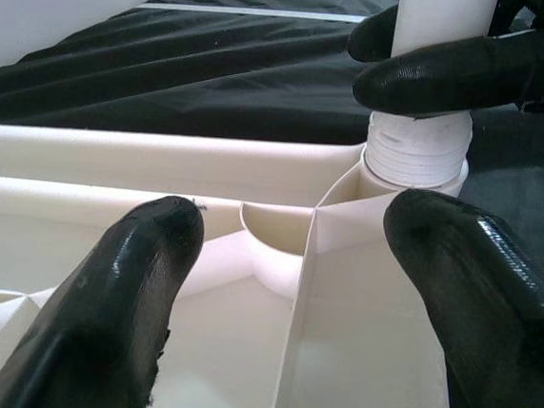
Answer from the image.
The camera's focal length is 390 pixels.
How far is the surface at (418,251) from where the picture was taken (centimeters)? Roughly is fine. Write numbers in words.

Nine centimetres.

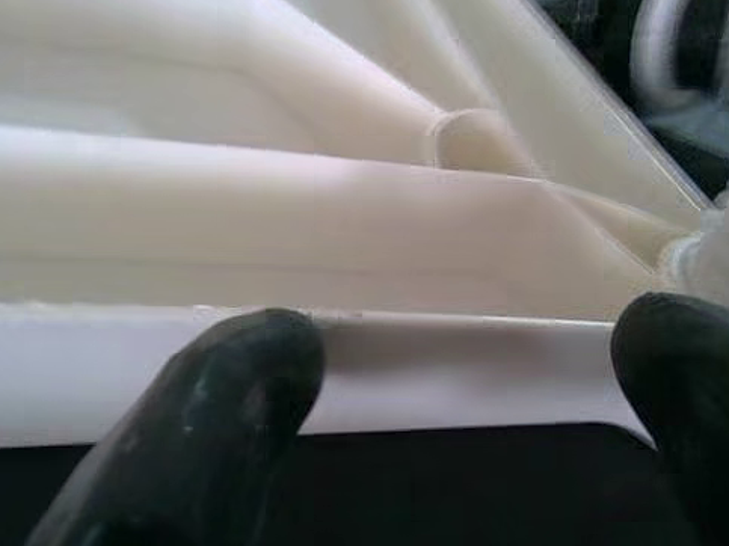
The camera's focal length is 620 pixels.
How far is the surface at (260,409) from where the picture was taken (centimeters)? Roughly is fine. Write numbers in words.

Seven centimetres.

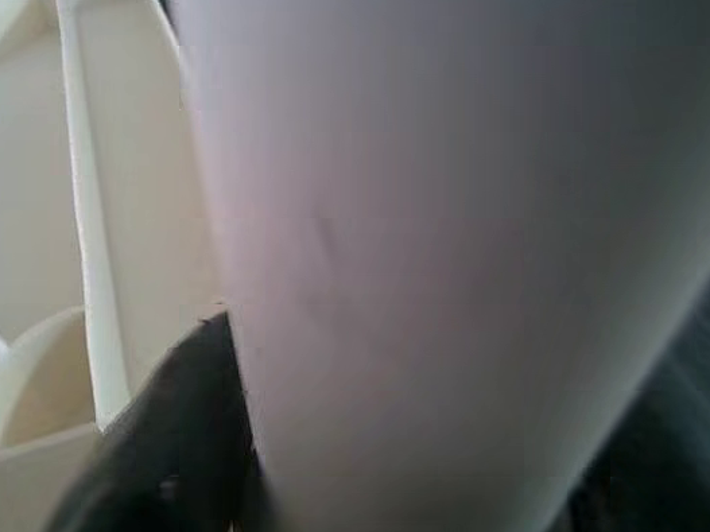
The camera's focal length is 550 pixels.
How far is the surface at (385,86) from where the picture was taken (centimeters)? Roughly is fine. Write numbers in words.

Five centimetres.

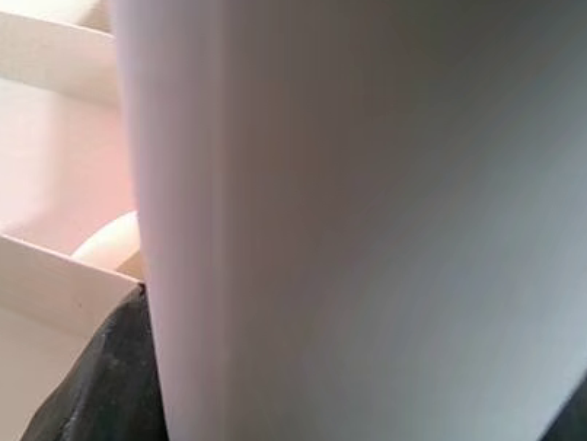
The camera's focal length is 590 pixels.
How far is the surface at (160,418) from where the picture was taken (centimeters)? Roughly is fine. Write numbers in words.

Six centimetres.

